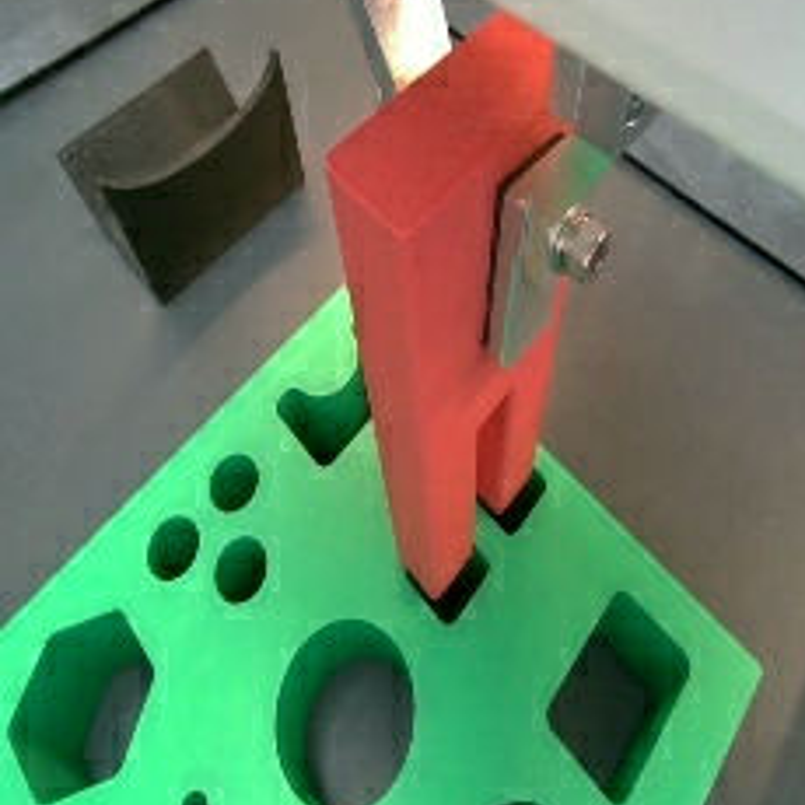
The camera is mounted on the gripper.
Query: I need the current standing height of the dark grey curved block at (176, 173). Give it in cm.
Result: 6.8
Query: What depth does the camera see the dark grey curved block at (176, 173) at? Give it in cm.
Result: 31.3
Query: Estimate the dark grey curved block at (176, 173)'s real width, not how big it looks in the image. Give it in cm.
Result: 14.1
